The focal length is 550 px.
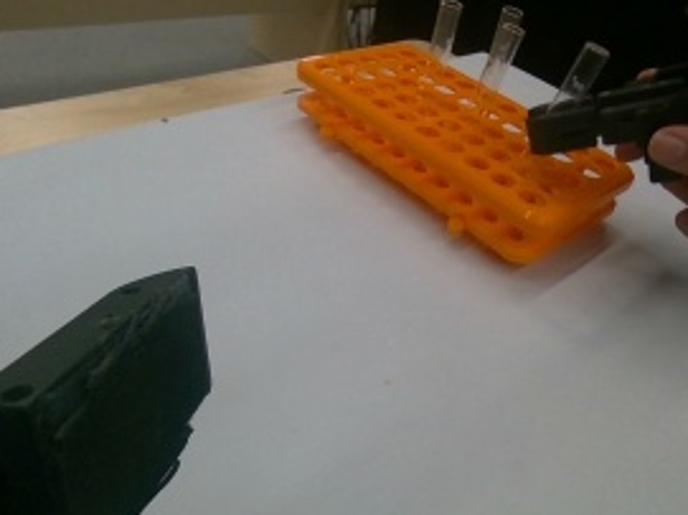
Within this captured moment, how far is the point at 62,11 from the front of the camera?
1.417 metres

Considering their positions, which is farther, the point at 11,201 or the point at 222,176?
the point at 222,176

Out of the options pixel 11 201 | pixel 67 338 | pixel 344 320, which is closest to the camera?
pixel 67 338

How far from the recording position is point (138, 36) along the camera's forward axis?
2253 mm

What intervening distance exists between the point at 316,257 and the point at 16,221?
168 millimetres

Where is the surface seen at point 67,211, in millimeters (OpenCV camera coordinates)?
(-160, -26, 347)

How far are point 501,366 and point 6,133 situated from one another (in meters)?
0.394

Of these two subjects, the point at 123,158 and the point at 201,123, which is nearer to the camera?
the point at 123,158

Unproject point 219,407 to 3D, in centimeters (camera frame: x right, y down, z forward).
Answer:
(-5.4, 6.7, 25.2)

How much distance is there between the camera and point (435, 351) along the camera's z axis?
287mm

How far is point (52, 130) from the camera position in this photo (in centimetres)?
45.1

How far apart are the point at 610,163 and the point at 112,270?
32.5 centimetres

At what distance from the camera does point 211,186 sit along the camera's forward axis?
38.2 cm

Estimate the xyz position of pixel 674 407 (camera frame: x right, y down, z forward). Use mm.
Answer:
(175, 80, 269)

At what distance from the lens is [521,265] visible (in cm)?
35.0

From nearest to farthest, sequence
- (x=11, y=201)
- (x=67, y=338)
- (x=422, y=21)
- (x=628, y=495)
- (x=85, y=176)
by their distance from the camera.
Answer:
(x=67, y=338), (x=628, y=495), (x=11, y=201), (x=85, y=176), (x=422, y=21)

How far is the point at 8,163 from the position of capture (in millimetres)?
380

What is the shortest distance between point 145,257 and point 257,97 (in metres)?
0.258

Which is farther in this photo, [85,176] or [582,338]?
[85,176]

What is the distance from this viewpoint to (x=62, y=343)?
72 millimetres

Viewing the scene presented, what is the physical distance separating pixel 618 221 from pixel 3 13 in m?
1.447

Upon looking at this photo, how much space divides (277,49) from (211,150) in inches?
74.03

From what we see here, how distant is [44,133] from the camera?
448 mm
